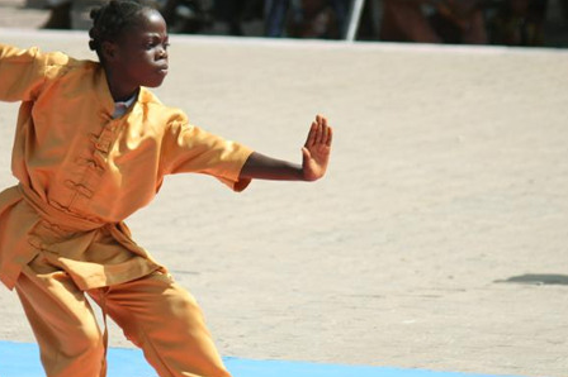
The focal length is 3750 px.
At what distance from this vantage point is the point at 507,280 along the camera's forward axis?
52.1ft

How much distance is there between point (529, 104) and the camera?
80.0ft

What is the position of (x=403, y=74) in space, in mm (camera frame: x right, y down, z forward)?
(846, -810, 26483)

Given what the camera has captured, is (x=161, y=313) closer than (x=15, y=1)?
Yes

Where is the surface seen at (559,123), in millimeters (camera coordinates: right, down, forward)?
(1707, -404, 23231)

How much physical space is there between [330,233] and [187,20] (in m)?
14.1

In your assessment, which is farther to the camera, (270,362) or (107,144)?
(270,362)

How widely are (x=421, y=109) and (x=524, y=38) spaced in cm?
610

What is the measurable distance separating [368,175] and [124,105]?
1047 cm

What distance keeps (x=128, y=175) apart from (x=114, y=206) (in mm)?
91

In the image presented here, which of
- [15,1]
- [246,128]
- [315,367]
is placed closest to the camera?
[315,367]

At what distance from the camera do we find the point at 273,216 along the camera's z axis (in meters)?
18.5

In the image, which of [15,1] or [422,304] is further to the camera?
[15,1]

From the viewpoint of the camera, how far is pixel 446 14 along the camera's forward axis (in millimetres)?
29323

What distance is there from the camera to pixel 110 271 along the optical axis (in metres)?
9.88

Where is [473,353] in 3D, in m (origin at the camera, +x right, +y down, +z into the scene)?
(0.69, 0.60, 13.63)

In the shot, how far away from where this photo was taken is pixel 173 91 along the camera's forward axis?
24598mm

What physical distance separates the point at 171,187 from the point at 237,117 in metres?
3.14

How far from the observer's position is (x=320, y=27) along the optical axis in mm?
30198

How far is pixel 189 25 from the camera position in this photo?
31.7 meters

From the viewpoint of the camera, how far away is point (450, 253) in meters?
16.9

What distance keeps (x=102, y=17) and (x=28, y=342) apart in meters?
4.05

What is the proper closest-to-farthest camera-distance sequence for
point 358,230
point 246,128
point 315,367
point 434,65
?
point 315,367 < point 358,230 < point 246,128 < point 434,65
